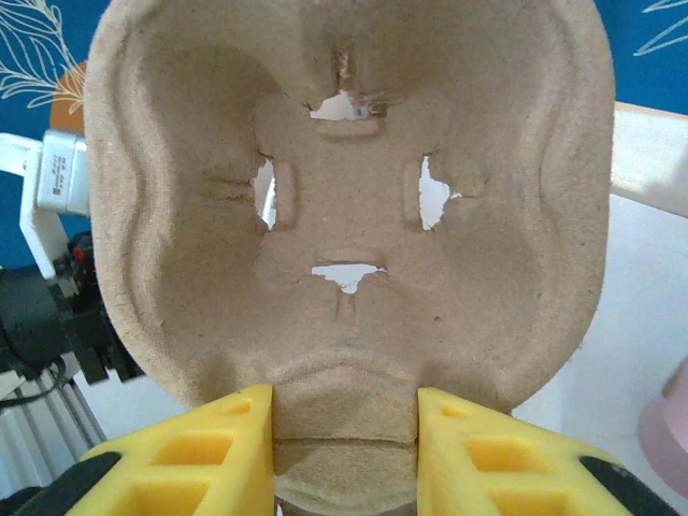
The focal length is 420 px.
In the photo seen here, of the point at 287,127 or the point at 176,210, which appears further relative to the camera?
the point at 287,127

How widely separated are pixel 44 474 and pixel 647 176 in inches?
34.27

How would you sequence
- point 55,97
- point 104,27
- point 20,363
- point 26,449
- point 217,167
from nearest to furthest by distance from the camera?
point 104,27
point 217,167
point 20,363
point 55,97
point 26,449

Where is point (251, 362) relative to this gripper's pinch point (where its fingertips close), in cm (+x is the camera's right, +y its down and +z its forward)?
(-2.2, -1.0, 0.1)

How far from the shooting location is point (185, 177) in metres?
0.091

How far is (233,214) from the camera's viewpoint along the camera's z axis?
0.108 m

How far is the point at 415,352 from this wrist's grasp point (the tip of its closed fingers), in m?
0.020

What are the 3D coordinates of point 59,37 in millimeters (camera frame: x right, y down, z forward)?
(-318, -249, 472)

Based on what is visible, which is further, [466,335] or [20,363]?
[20,363]

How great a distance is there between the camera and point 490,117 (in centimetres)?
9.8

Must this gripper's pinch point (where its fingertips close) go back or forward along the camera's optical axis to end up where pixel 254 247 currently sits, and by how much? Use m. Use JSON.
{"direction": "forward", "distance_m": 0.025}

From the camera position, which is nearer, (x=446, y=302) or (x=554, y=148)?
(x=554, y=148)

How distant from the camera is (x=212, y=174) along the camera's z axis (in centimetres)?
10.1

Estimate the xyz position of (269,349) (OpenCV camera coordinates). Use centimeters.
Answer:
(-1.7, 2.1, 9.6)

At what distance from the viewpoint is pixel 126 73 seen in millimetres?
83

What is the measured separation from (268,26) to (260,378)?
0.078m

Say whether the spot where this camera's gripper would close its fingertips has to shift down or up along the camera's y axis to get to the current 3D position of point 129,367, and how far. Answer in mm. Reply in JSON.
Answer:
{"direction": "down", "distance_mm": 24}

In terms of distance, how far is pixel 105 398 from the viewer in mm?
575

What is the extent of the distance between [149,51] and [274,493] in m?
0.092

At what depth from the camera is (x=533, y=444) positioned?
6.8 cm

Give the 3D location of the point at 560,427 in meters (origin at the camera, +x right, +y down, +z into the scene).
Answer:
(0.224, 0.174, 0.429)

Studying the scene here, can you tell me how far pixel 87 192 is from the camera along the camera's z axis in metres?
0.219

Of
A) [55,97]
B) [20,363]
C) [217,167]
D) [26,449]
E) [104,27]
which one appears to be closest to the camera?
[104,27]

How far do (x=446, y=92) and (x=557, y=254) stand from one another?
2.00 inches

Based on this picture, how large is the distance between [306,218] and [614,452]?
44.0cm

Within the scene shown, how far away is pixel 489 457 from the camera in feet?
0.237

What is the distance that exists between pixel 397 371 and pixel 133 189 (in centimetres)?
6.5
